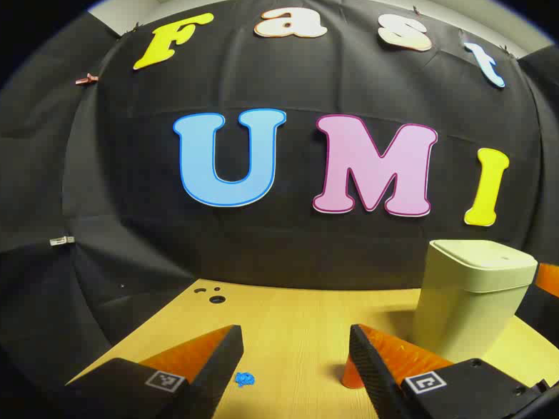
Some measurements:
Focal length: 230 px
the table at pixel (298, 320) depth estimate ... 0.570 m.
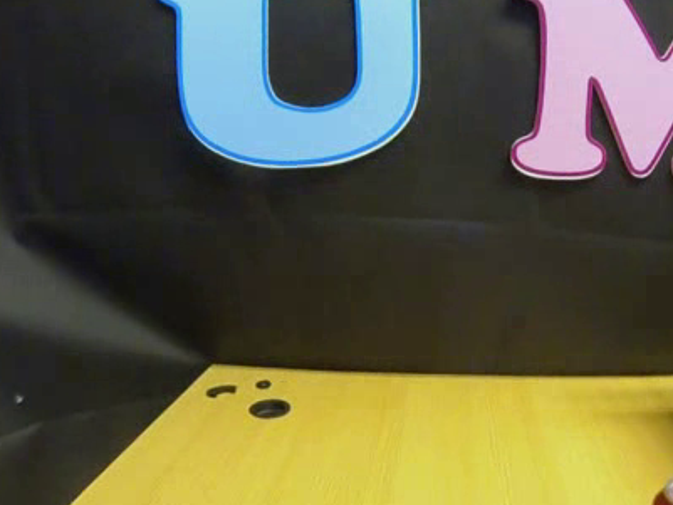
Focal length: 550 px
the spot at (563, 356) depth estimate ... 0.680 m.
